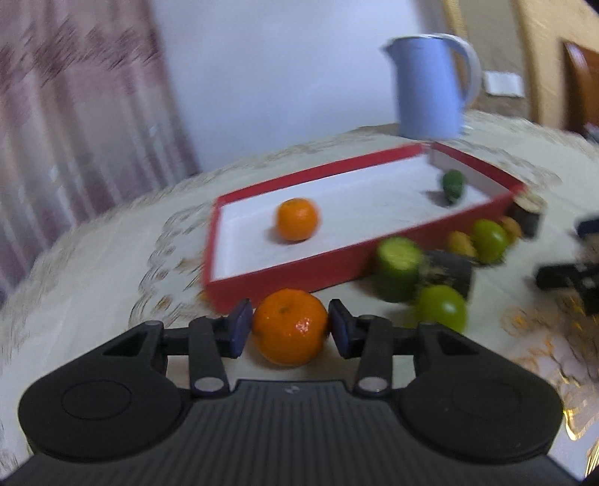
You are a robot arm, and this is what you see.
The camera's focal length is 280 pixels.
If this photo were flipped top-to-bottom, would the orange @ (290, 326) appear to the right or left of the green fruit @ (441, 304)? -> Left.
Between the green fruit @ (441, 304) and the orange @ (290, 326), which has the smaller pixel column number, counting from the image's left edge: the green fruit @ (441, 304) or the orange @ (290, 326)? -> The orange.
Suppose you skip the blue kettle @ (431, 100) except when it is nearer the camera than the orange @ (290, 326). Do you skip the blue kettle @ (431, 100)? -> Yes.
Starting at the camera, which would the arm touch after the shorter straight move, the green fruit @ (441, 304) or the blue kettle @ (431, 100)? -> The green fruit.
